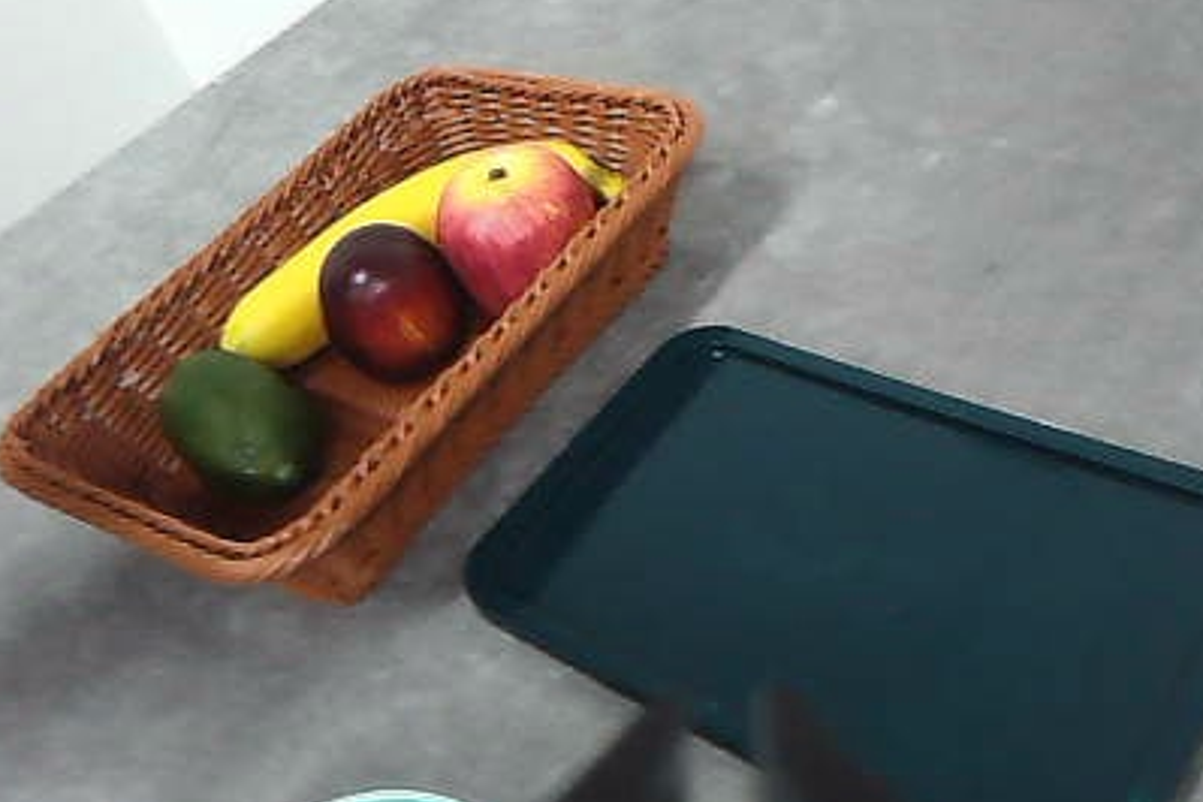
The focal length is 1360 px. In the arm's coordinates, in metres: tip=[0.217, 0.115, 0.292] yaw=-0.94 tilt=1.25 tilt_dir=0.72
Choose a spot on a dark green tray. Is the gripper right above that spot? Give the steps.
Dark green tray: at (906, 595)
Where the gripper would land: below the image
Gap right in the image: about -0.005 m
Gap up in the image: about 0.241 m
Image right, in the arm's axes = (cos(yaw), sin(yaw)) = (cos(-0.94), sin(-0.94)) = (0.590, -0.808)
Image up, in the arm's axes = (-sin(yaw), cos(yaw)) = (0.808, 0.590)
Move = gap right * image right + gap up * image up = -0.005 * (0.590, -0.808) + 0.241 * (0.808, 0.590) = (0.192, 0.146) m
New position = tip + move = (0.217, 0.115) + (0.192, 0.146) = (0.409, 0.261) m
Distance to move = sqrt(0.192^2 + 0.146^2) = 0.241 m
Lined up (within 0.02 m)? 0.241 >= 0.02, so no
